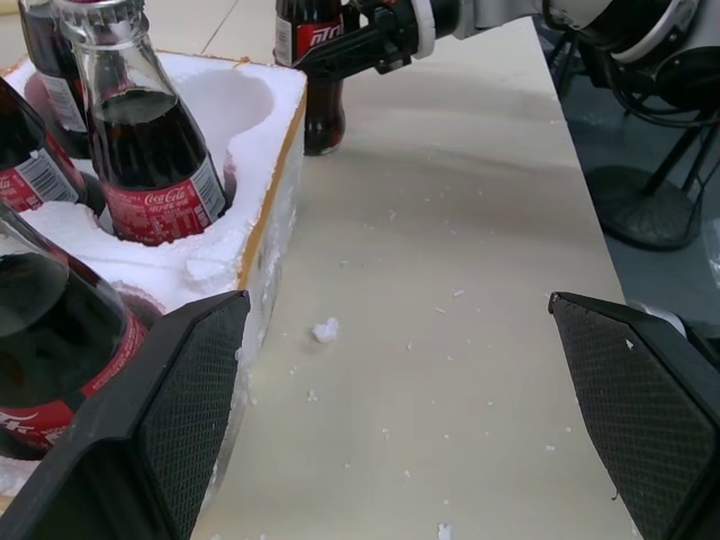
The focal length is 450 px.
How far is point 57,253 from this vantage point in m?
0.128

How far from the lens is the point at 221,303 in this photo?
8.9cm

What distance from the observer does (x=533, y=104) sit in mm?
450

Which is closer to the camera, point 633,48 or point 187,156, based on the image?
point 187,156

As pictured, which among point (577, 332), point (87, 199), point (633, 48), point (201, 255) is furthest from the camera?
point (633, 48)

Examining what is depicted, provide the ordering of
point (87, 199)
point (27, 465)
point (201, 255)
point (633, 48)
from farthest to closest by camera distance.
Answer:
1. point (633, 48)
2. point (87, 199)
3. point (201, 255)
4. point (27, 465)

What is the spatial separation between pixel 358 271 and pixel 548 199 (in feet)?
0.575

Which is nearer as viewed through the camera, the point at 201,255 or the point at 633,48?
the point at 201,255

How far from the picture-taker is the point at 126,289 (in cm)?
17.5

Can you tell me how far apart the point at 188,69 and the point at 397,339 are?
0.207 m

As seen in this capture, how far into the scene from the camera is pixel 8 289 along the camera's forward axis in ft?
0.359

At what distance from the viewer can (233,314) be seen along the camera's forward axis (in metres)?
0.092

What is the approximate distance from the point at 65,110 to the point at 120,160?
9.9cm

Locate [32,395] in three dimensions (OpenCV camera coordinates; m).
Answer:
(-0.093, 0.035, 0.124)

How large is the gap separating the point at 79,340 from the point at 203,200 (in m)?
0.090

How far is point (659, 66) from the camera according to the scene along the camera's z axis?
30.6cm

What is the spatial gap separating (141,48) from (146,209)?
63 millimetres

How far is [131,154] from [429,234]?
0.207m

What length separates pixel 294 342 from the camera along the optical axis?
10.39 inches

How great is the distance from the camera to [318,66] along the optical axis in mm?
306

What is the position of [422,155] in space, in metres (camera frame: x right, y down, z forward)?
(0.053, -0.099, 0.382)

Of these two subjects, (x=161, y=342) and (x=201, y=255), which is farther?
(x=201, y=255)

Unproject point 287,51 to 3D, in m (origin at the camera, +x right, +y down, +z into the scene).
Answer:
(-0.051, -0.154, 0.310)
